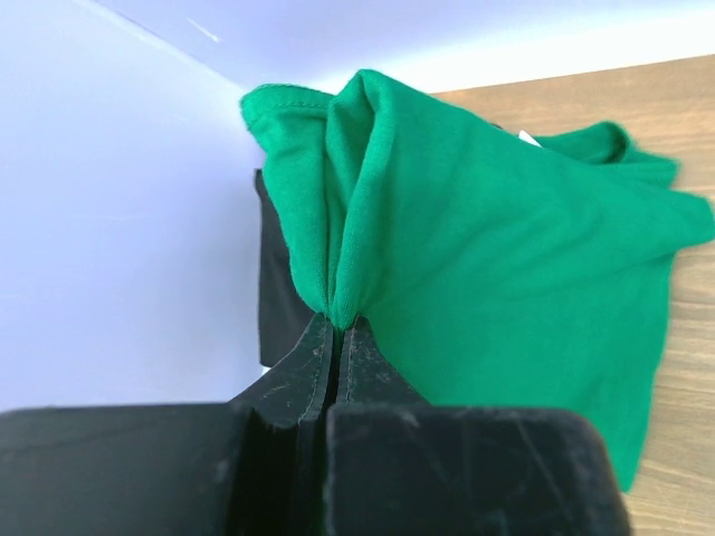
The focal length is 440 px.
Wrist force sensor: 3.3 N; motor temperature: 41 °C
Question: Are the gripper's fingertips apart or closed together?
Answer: The fingertips are closed together, pinching the fabric between them.

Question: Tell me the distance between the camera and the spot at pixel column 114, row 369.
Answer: 33.7 centimeters

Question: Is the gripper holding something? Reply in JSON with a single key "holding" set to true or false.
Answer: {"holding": true}

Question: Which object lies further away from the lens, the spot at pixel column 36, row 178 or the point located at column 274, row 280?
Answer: the point located at column 274, row 280

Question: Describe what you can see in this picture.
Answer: A dark gripper is pinching a piece of green fabric, which bunches up at the tips and spreads out to the right. Behind it there is something flat and black, partly hidden by the fabric. The background is a pale bluish-white surface on the left and along the top, with a wood-grain surface on the right.

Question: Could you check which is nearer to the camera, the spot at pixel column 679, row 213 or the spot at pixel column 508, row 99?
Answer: the spot at pixel column 679, row 213

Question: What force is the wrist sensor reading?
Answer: 3.3 N

